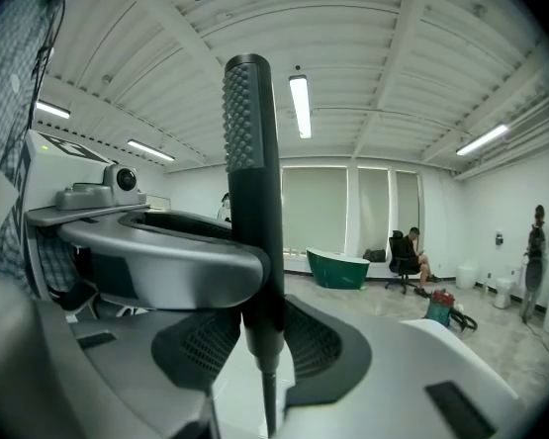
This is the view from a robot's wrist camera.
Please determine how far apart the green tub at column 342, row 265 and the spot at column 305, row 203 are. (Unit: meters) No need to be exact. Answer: Around 1.84 meters, point to point.
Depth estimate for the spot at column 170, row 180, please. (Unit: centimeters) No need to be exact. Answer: Estimated at 488 centimeters.
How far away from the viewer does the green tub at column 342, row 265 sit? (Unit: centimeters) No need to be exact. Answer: Around 283 centimeters.
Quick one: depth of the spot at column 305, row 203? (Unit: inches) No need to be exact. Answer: 156 inches or so.
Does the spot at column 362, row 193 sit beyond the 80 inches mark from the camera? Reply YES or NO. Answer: YES
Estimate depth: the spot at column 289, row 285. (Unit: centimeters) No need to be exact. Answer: 304 centimeters from the camera.
